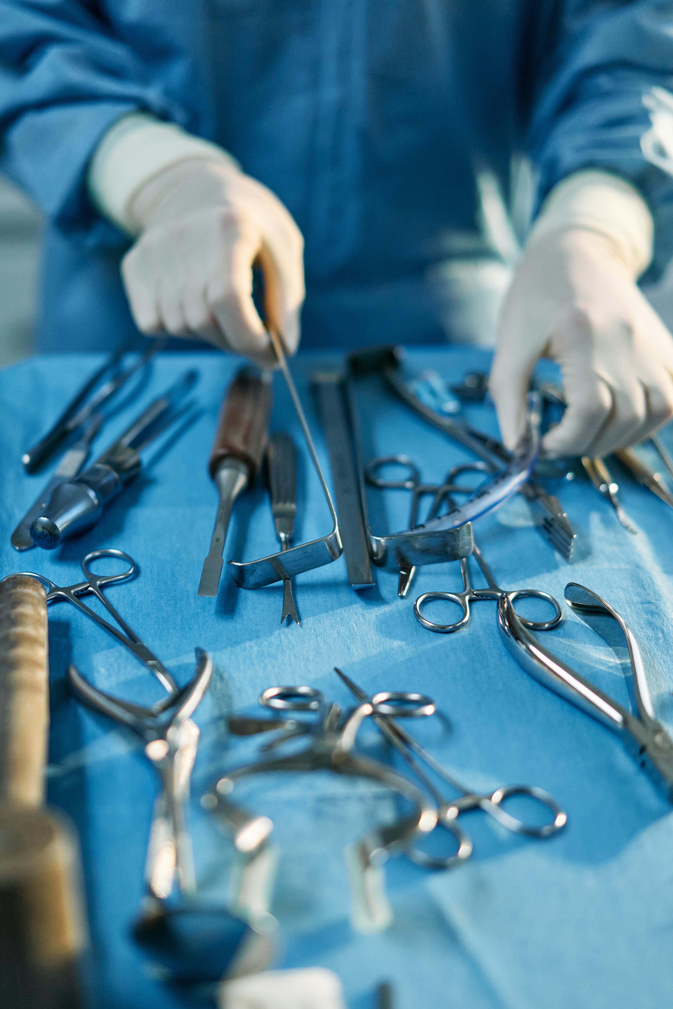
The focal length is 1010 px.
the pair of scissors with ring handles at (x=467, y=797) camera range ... 16.3 in
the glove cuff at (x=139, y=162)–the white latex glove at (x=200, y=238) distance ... 3.9 in
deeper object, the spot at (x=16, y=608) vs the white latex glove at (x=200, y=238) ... The white latex glove at (x=200, y=238)
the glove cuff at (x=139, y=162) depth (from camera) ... 27.2 in
